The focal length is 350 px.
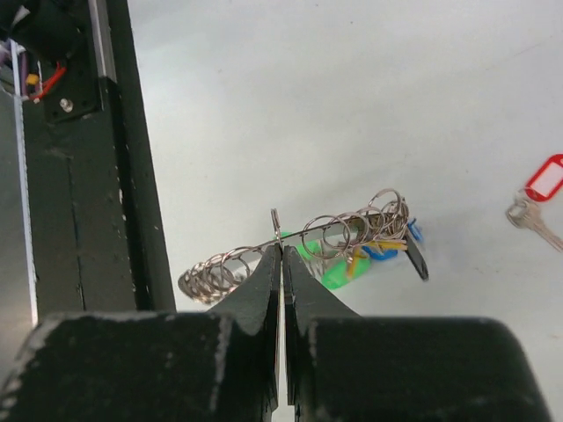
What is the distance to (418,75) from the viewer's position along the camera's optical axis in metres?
0.331

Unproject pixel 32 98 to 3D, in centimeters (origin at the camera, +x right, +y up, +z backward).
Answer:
(-30.8, 14.0, -41.5)

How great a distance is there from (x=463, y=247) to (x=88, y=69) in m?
0.448

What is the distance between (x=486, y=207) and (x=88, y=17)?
0.492 m

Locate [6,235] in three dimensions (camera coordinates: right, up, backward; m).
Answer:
(-0.329, -0.026, -0.400)

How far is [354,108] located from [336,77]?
0.039m

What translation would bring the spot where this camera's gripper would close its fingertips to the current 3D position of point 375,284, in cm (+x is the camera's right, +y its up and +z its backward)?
(8.2, -4.7, -16.1)

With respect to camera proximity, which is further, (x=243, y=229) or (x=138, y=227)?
(x=138, y=227)

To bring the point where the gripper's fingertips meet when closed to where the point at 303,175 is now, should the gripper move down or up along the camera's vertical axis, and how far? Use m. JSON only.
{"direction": "up", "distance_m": 0.054}

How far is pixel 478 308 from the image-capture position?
0.953 ft

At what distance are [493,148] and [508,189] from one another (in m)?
0.040

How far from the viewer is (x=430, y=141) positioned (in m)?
0.319

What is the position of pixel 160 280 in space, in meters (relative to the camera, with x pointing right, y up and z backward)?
(-0.131, -0.071, -0.359)

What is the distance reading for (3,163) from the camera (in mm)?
416

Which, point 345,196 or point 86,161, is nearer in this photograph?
point 345,196

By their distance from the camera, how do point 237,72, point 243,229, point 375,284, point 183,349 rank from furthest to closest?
point 237,72, point 243,229, point 375,284, point 183,349

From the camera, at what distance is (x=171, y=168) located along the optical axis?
0.371 metres

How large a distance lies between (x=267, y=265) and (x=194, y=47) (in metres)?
0.352

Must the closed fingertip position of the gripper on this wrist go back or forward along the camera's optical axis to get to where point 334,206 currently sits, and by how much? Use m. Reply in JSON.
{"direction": "forward", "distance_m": 0.179}

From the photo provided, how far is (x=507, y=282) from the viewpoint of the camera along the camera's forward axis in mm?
289

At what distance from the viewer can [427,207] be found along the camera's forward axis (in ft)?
1.021

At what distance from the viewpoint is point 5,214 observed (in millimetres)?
405

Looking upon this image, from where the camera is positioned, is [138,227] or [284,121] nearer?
[284,121]

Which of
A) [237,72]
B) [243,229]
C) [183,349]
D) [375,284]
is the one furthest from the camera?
[237,72]

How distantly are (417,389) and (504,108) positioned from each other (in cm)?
35.6

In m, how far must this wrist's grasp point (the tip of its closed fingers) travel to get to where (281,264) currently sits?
0.029

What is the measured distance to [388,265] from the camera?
1.019 ft
